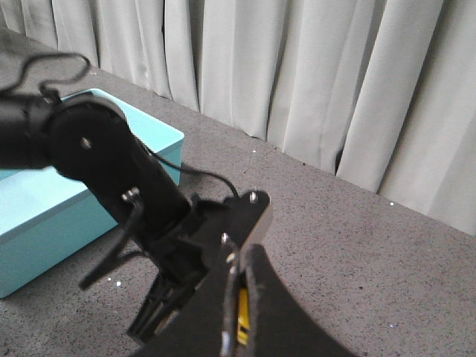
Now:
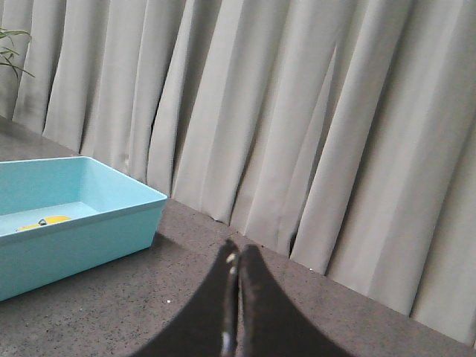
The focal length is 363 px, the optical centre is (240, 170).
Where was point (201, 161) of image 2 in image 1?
[224, 70]
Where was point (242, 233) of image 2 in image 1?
[281, 150]
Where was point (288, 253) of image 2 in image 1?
[334, 171]
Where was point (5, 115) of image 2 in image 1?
[18, 30]
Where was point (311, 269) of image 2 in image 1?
[361, 187]
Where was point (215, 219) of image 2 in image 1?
[249, 135]
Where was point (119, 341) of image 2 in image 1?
hidden
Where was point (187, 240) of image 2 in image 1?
[219, 170]
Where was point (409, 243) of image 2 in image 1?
out of view
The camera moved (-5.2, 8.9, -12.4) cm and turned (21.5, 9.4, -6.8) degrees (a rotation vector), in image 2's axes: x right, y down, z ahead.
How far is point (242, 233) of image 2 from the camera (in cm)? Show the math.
Match in image 1: (281, 150)
Lens distortion: small
With the camera's turn undone = (281, 150) rotated by (-21.5, -9.4, 6.8) degrees = (215, 292)
Parallax in y = 292 - 233 = 59 px
Pixels from centre = 292 - 170 = 122 px
Depth = (focal length * move down - pixels from centre * move ahead) / parallax = (363 * 8.9 - 122 * (-12.4)) / 59 = (3230.7 - (-1512.8)) / 59 = 4743.5 / 59 = 80.4 cm
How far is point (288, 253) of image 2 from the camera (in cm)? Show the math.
Match in image 1: (334, 171)
Lens distortion: small
With the camera's turn undone = (334, 171) rotated by (-21.5, -9.4, 6.8) degrees = (268, 320)
Parallax in y = 320 - 253 = 67 px
Pixels from centre = 320 - 170 = 150 px
Depth = (focal length * move down - pixels from centre * move ahead) / parallax = (363 * 8.9 - 150 * (-12.4)) / 67 = (3230.7 - (-1860)) / 67 = 5090.7 / 67 = 76.0 cm
